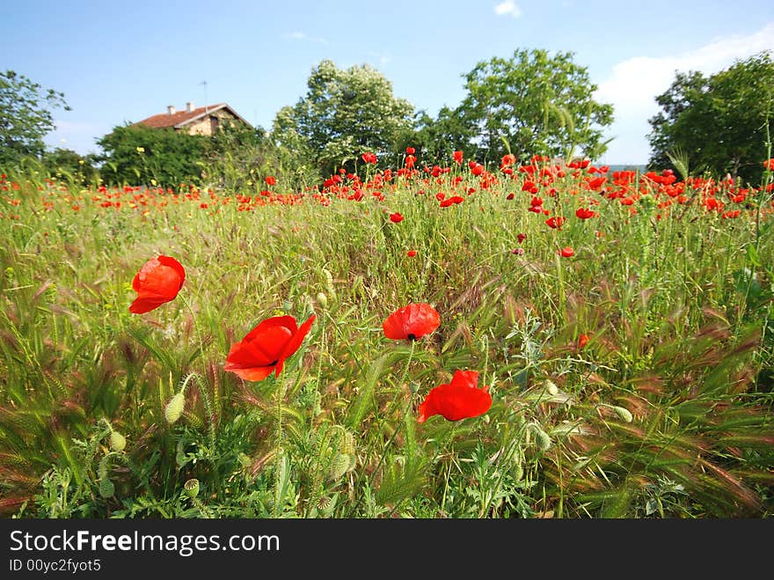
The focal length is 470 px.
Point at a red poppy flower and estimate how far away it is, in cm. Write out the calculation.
Position in the image: (266, 348)
Opposite edges: (230, 371), (314, 315)
Size in pixels = √((314 - 230)² + (371 - 315)²) = 101 px
Physical size ≈ 8.3 cm
Depth = focal length · physical size / size in pixels = 470 · 8.3 / 101 = 38.6 cm
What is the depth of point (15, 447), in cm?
40.3
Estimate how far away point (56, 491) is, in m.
0.40
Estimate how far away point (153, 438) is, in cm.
40.4
